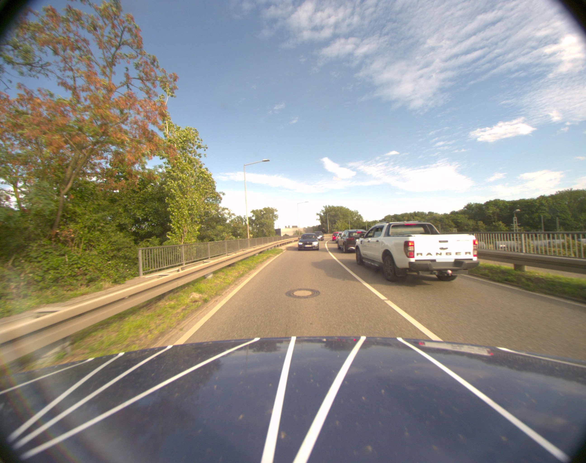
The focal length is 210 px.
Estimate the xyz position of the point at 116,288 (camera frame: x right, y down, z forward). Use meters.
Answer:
(-5.32, 1.64, 6.16)

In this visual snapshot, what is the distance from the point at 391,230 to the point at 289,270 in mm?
4404

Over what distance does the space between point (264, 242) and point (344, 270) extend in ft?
56.8

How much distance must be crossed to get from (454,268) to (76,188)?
1182 centimetres

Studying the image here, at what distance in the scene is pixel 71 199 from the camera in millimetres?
7053

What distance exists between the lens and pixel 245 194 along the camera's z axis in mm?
20531

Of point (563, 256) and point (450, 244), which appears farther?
point (563, 256)

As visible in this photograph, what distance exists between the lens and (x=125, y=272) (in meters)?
8.03

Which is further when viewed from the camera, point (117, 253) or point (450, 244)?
point (117, 253)

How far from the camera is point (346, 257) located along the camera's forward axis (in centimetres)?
1267

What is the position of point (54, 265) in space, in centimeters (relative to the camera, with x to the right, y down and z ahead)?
(-683, 92, 587)

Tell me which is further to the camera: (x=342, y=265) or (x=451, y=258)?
(x=342, y=265)

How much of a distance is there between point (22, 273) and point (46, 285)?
36.2 inches

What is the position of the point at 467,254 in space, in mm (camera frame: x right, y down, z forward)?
(4138, 495, 4912)

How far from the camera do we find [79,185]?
721cm

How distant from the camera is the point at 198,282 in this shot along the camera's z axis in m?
5.11

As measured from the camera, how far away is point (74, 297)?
5624 millimetres

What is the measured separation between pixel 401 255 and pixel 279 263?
268 inches

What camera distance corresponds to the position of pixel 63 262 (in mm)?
6067

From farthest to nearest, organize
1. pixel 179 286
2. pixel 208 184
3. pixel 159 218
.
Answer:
pixel 159 218
pixel 208 184
pixel 179 286

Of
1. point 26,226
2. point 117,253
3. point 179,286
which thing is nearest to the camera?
point 179,286

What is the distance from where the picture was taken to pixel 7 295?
15.6 ft

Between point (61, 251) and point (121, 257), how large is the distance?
1.60 meters
